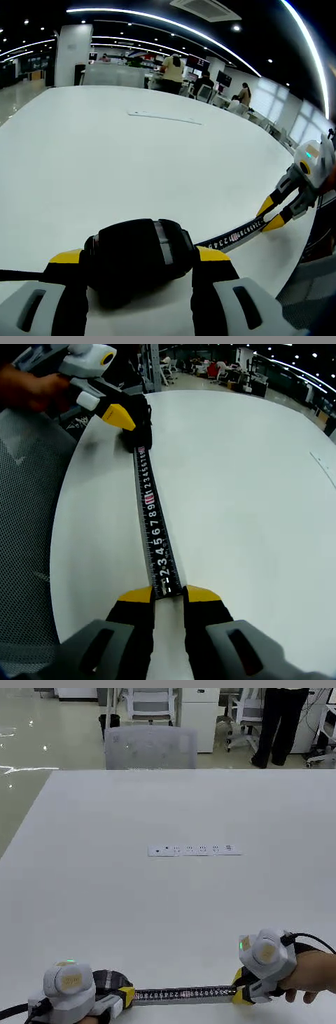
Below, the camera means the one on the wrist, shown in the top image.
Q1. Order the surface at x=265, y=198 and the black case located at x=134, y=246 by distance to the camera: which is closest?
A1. The black case located at x=134, y=246 is nearer the lens.

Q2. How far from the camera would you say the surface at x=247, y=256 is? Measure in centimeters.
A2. The depth is 17.1 centimetres.

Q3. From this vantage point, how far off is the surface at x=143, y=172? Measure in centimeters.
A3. The depth is 24.9 centimetres.

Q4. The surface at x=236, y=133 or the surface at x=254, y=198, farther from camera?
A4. It would be the surface at x=236, y=133.

